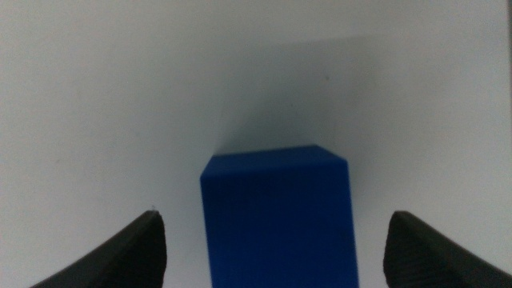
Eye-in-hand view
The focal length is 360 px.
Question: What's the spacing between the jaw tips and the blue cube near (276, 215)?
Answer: 13 millimetres in a straight line.

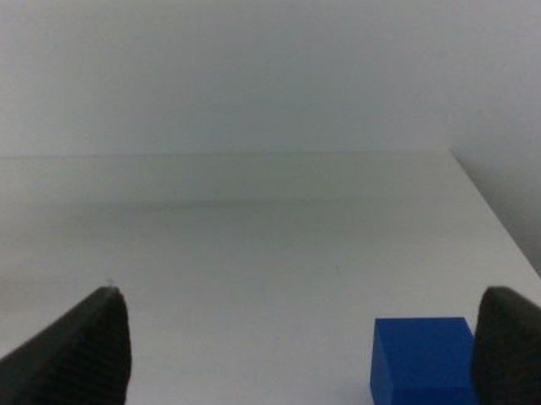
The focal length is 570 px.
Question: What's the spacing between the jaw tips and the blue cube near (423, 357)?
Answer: 185 millimetres in a straight line.

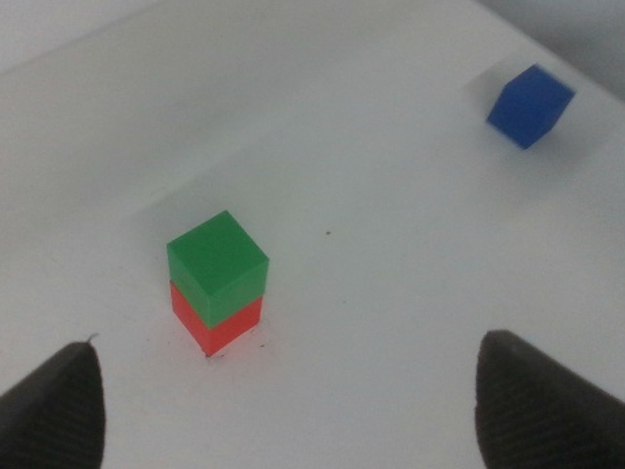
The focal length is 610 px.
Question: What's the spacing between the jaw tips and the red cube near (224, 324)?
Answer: 331 millimetres in a straight line.

